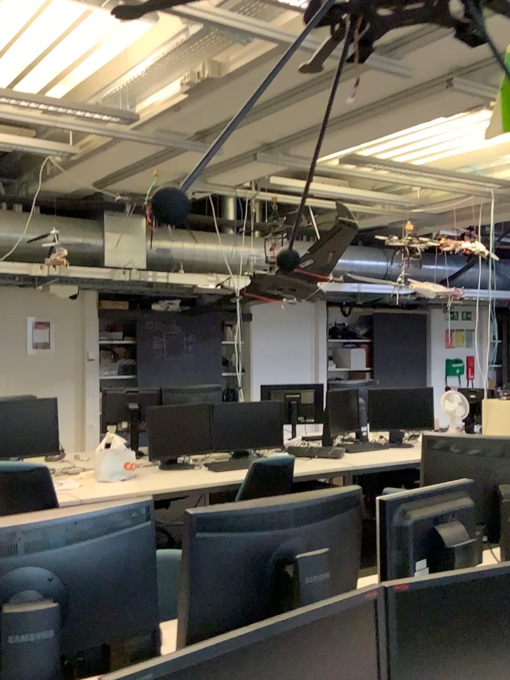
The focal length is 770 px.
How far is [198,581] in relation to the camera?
5.53 ft

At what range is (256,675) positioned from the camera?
1.15 metres

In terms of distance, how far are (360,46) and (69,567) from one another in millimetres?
1144

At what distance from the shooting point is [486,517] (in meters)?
2.37

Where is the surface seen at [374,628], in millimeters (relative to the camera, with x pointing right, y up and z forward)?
(211, -508, 1334)

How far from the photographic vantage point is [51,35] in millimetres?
3977

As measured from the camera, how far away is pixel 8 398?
187 inches

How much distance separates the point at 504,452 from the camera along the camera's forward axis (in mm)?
2494

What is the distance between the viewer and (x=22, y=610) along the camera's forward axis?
4.55 feet

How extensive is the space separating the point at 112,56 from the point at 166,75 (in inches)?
11.8

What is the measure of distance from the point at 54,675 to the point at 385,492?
97 cm

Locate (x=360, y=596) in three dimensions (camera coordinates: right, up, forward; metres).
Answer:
(0.18, -0.45, 1.32)

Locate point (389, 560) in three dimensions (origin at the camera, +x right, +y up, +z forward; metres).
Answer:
(0.35, -0.58, 2.00)

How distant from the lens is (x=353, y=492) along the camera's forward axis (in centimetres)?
202

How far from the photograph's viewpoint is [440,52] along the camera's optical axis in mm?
3298
